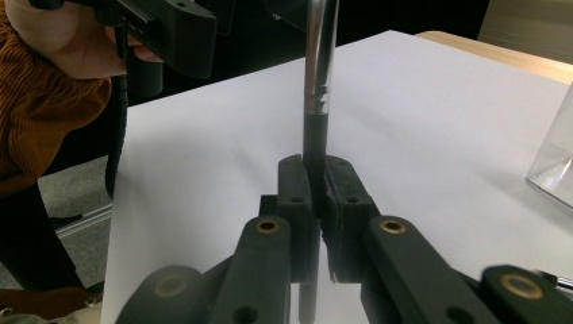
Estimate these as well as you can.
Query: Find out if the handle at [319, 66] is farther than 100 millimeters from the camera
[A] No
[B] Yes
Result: [A] No
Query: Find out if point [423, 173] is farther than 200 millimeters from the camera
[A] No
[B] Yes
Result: [B] Yes
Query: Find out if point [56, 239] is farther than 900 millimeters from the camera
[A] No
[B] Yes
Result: [A] No
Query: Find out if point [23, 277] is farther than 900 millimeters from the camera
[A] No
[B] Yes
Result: [A] No
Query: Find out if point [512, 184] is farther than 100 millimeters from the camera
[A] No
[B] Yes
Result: [B] Yes
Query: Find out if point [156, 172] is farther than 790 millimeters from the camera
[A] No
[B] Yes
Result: [A] No
